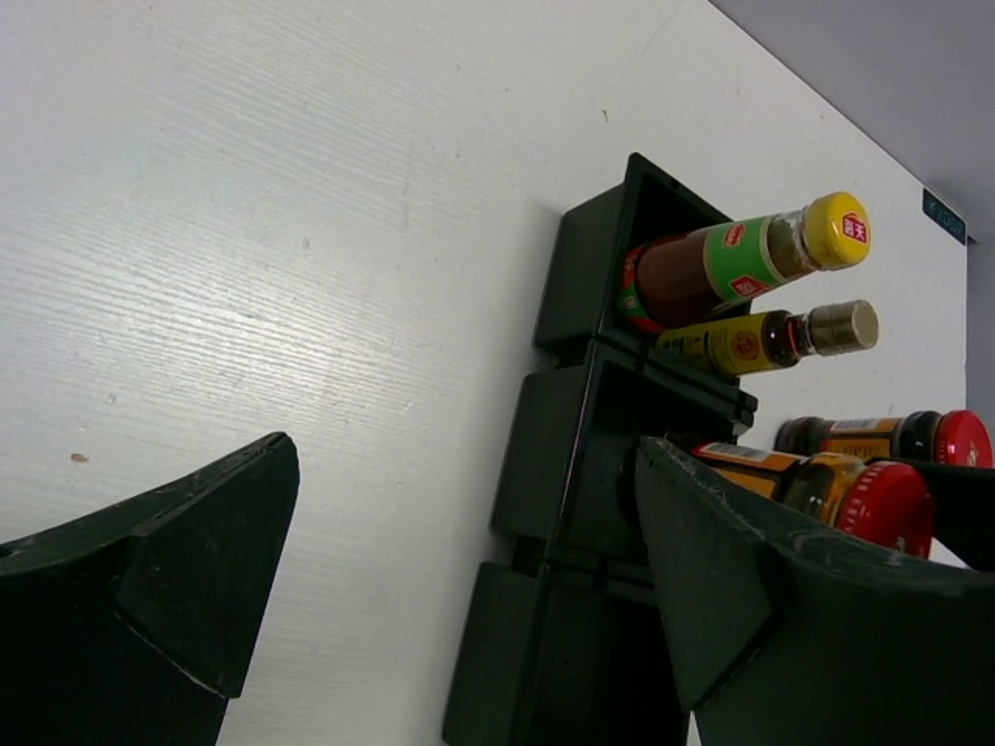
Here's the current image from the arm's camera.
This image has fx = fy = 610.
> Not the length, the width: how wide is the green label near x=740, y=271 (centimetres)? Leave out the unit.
3
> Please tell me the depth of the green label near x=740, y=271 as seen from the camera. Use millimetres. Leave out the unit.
293
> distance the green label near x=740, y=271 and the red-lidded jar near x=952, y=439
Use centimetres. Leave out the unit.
25
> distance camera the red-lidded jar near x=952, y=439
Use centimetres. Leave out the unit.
42
